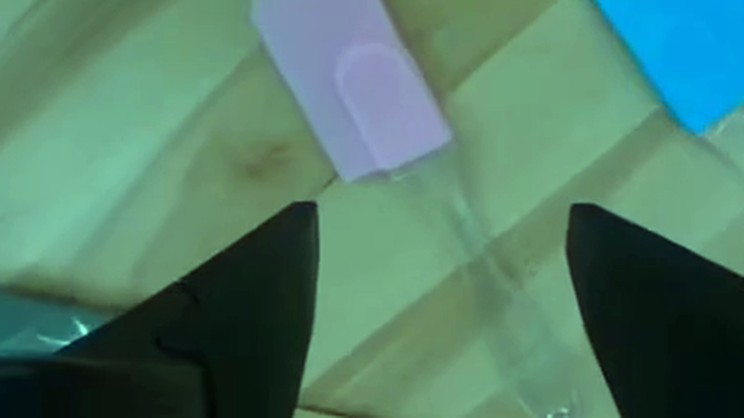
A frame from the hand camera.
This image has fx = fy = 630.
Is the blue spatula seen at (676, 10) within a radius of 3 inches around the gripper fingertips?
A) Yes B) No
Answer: B
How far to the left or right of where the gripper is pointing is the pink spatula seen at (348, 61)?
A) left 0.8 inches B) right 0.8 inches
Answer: A
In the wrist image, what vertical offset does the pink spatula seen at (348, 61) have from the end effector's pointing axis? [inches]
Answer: Up 0.6 inches.
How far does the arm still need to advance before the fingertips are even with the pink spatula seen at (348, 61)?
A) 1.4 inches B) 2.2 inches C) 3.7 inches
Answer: B
